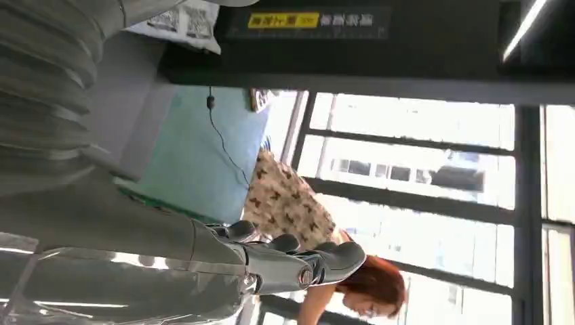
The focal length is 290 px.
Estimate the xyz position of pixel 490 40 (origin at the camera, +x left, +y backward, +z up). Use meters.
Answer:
(-0.176, -0.252, 0.108)

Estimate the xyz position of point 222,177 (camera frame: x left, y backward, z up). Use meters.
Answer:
(0.140, -0.632, -0.027)

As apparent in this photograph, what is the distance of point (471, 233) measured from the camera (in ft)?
7.044

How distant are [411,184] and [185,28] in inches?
95.07

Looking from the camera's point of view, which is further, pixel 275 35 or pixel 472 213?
pixel 472 213

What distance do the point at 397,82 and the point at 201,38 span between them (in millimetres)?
207

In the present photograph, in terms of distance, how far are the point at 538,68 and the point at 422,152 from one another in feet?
7.971

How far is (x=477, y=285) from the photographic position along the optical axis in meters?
2.018

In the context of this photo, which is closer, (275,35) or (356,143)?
(275,35)

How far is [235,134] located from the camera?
0.655 meters

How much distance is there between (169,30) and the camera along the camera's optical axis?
294mm

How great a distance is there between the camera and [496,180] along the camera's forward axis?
2.210 metres

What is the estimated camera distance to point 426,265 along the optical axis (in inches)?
85.71

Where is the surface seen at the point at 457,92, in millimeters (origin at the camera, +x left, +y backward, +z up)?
(-154, -265, 66)

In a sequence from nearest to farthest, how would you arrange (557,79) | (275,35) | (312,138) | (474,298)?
1. (557,79)
2. (275,35)
3. (474,298)
4. (312,138)

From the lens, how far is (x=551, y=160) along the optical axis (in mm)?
2118

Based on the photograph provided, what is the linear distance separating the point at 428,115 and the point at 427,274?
1.328 meters

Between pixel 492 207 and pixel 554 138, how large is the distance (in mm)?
697

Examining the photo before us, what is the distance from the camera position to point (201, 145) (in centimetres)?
53.2

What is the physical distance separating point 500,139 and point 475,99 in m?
2.540

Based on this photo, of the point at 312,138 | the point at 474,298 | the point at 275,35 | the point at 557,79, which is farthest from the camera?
the point at 312,138

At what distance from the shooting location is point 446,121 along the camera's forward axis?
2498mm
